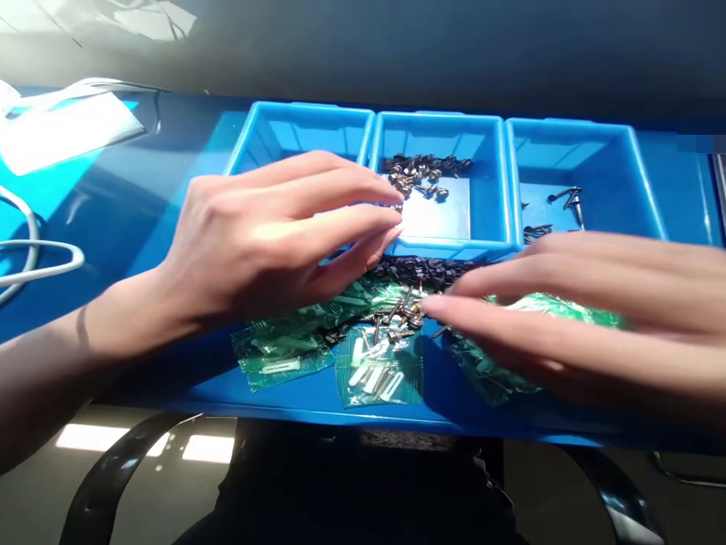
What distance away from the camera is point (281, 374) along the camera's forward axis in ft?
0.554

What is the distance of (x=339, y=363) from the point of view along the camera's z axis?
169 mm

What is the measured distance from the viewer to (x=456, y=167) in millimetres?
215

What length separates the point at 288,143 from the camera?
224 mm

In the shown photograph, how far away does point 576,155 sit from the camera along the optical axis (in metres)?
0.203

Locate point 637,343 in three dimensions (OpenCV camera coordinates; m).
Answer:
(0.074, 0.025, 0.062)

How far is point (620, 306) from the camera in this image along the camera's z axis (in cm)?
6.8

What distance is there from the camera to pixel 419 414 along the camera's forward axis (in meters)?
0.160

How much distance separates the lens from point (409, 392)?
6.44 inches

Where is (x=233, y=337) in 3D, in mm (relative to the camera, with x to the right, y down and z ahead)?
(-90, 60, 171)

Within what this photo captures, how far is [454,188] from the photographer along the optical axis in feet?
0.694

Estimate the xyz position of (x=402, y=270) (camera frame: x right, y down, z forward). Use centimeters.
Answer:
(3.1, -0.2, 18.5)

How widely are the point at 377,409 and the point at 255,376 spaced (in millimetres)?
88
